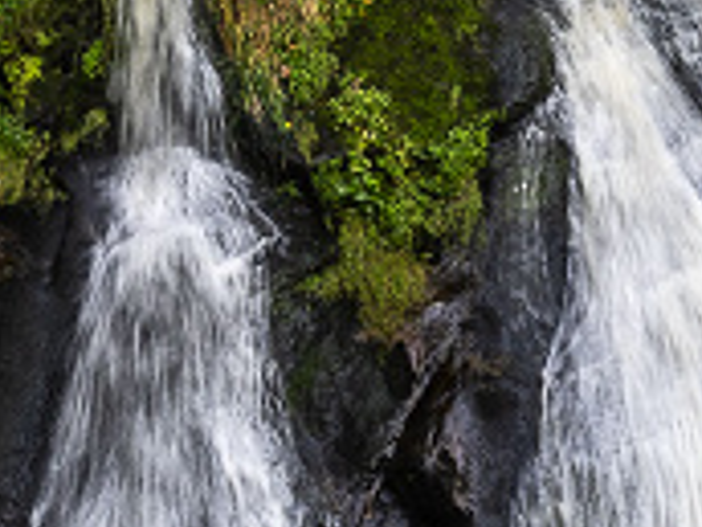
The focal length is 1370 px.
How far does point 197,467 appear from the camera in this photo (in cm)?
952

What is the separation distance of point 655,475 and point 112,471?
3.50 m

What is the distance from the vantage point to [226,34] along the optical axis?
10.9 meters

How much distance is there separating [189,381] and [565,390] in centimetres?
250

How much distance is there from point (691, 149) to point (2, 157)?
5.04 m

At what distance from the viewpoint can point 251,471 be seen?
9449 millimetres

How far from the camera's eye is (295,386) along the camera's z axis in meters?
9.74

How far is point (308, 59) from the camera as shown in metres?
10.8

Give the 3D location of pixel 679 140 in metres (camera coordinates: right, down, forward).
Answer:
(2.62, -0.98, 10.79)

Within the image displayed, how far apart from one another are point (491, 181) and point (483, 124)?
0.49 m

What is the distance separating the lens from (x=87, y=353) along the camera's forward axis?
10039 millimetres

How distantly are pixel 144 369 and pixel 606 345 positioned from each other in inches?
122

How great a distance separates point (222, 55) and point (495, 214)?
2486mm

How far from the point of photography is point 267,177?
10.6 m

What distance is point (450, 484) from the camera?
892 centimetres

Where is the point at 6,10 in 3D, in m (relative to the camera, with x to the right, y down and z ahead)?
(-2.36, -1.84, 10.78)

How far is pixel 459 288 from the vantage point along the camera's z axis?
380 inches

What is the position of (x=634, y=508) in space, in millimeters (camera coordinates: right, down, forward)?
(1831, 1598, 8816)
